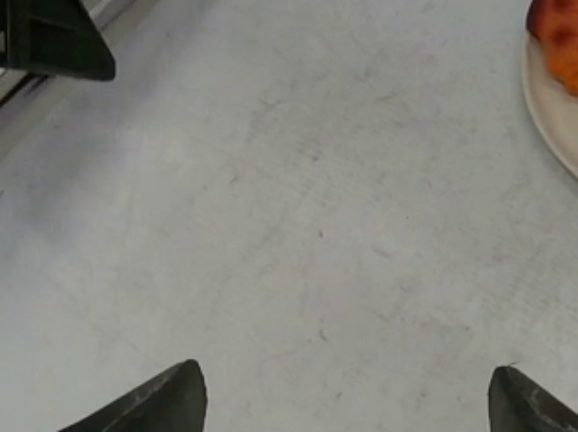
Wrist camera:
<question>Is the surface at (84, 159) nearer than 30 centimetres to the camera or not?</question>
<answer>Nope</answer>
<question>Which sits in front relative to the camera, the surface at (0, 179) or the surface at (205, 234)?</question>
<answer>The surface at (205, 234)</answer>
<question>Which is farther away in this picture, the surface at (577, 334) or the surface at (175, 81)?</question>
<answer>The surface at (175, 81)</answer>
